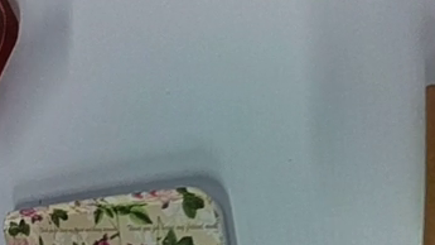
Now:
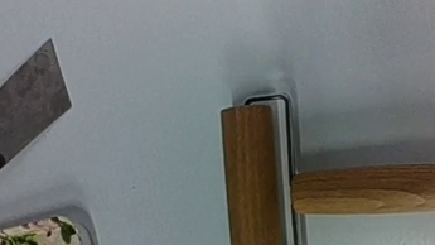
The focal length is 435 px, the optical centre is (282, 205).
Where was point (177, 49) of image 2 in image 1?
[357, 10]
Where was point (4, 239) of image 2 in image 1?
[101, 207]
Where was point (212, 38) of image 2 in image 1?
[403, 3]
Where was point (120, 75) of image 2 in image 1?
[279, 30]
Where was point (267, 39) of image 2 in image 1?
out of view
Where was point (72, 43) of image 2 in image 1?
out of view
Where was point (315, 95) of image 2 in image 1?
out of view
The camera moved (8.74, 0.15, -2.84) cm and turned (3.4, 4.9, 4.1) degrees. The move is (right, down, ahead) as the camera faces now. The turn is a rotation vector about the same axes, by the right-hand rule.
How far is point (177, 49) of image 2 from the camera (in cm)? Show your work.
In image 1: (357, 10)
Lens distortion: too large to triangulate
Depth ~ 27.6 cm
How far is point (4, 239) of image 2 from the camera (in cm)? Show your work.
In image 1: (101, 207)
Lens distortion: too large to triangulate
Depth ~ 36.2 cm
